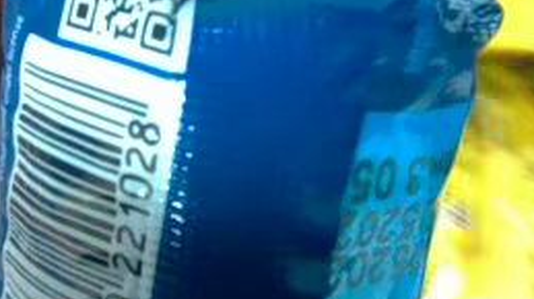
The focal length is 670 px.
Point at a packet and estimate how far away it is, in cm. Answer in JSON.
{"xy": [244, 44], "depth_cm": 5.4}
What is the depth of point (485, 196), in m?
0.179
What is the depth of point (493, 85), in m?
0.189
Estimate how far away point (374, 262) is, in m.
0.060
